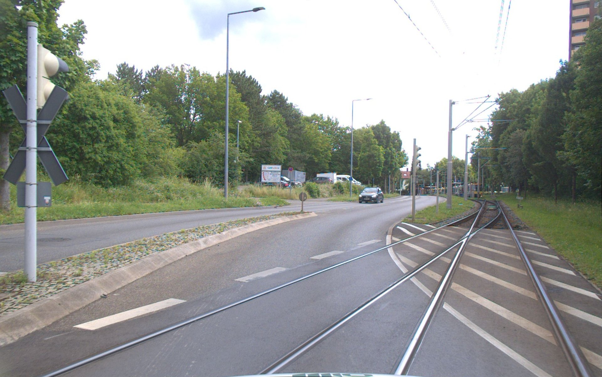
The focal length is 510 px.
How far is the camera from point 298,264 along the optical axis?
32.1 feet

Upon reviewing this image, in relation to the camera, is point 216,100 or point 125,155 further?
point 216,100

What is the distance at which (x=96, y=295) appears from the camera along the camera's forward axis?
6250mm

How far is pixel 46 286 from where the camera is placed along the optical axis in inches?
256

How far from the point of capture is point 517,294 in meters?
7.51

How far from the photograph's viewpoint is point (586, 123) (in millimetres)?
22675

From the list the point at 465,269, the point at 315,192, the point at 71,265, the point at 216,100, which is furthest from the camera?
the point at 216,100

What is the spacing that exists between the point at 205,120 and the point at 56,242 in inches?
2080

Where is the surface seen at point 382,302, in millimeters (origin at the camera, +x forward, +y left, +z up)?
(6811, -1025, -1500)

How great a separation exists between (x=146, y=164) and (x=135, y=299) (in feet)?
88.7

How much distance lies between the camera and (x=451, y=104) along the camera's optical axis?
34.4m

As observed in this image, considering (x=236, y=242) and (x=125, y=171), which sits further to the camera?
(x=125, y=171)

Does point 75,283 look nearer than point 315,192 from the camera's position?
Yes

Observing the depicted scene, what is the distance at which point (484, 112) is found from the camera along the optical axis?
112ft

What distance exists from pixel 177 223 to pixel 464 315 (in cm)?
1357

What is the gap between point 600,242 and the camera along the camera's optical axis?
14.5 meters

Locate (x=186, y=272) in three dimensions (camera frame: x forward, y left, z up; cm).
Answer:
(832, 196, -137)

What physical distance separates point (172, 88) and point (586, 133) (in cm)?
4950

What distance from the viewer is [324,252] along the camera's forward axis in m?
11.6

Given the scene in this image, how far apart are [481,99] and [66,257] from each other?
98.6ft

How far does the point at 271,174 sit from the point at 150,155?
20266 mm

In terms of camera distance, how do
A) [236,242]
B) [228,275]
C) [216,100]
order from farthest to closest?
1. [216,100]
2. [236,242]
3. [228,275]

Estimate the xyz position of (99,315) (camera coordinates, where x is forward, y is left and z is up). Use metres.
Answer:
(5.60, 2.29, -1.37)
